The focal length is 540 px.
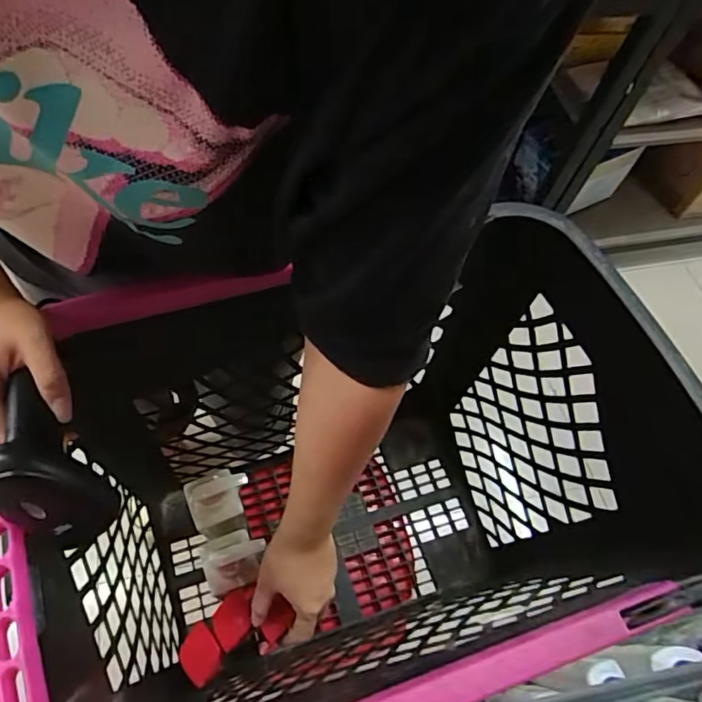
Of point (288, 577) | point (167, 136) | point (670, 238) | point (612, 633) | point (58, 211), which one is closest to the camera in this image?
point (167, 136)

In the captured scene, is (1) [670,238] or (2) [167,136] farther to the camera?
(1) [670,238]

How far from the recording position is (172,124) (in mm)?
251

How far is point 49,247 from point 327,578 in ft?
1.28

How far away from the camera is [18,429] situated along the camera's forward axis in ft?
1.16

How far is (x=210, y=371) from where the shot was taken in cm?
58.9

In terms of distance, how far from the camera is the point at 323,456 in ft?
1.37

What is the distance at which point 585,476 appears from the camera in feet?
2.01

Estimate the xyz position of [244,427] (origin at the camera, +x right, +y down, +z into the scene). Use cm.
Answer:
(-14.4, 10.1, 70.3)

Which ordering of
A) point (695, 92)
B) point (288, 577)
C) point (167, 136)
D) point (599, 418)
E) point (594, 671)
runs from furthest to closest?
point (695, 92) > point (594, 671) > point (599, 418) > point (288, 577) > point (167, 136)

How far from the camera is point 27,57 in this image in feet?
0.76

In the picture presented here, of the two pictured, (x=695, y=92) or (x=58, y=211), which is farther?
(x=695, y=92)

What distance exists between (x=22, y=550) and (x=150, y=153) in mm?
288

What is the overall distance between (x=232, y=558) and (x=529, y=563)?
1.276 ft

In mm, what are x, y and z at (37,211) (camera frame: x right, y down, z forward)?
(-205, -91, 334)

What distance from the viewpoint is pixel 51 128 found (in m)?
0.26

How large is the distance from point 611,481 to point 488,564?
0.29 metres

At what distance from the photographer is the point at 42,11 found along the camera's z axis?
0.727 feet

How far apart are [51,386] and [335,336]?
8.44 inches

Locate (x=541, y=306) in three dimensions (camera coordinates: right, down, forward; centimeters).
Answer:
(20.3, -4.8, 61.0)

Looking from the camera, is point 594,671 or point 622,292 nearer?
point 622,292

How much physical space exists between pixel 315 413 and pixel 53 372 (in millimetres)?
197

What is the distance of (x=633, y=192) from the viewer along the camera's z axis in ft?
5.50
